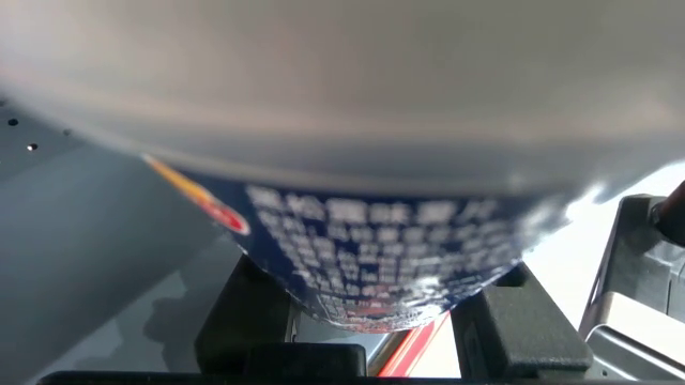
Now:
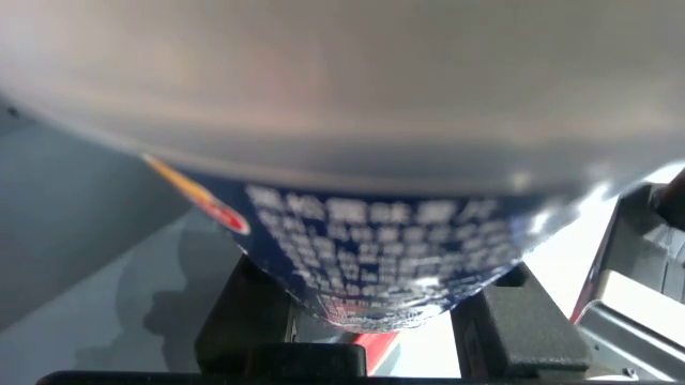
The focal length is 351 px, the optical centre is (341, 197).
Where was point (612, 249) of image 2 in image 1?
[614, 270]
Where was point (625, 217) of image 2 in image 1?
[625, 235]
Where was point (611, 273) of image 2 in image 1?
[614, 295]
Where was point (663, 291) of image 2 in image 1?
[668, 312]
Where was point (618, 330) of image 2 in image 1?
[624, 354]
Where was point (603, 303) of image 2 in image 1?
[608, 326]
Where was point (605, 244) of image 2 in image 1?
[606, 262]
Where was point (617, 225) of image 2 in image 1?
[616, 243]
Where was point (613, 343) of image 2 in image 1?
[620, 367]
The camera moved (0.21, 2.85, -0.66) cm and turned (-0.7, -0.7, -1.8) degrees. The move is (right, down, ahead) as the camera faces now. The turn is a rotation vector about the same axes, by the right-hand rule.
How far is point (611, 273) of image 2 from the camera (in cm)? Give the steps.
Match in image 1: (614, 295)
Lens distortion: small
With the camera's turn undone = (614, 295) rotated by (0.7, 0.7, 1.8) degrees = (617, 300)
Disparity in y = 300 - 273 = 27 px
Pixels from centre = 300 - 197 = 103 px
Depth = (focal length * move down - pixels from centre * move ahead) / disparity = (351 * 2.85 - 103 * (-0.66)) / 27 = (1000.35 - (-67.98)) / 27 = 1068.33 / 27 = 39.6 cm
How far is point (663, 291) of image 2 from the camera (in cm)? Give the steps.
Match in image 1: (668, 312)
Lens distortion: small
With the camera's turn undone = (668, 312) rotated by (0.7, 0.7, 1.8) degrees = (671, 319)
Disparity in y = 319 - 291 = 28 px
Pixels from centre = 319 - 197 = 122 px
Depth = (focal length * move down - pixels from centre * move ahead) / disparity = (351 * 2.85 - 122 * (-0.66)) / 28 = (1000.35 - (-80.52)) / 28 = 1080.87 / 28 = 38.6 cm
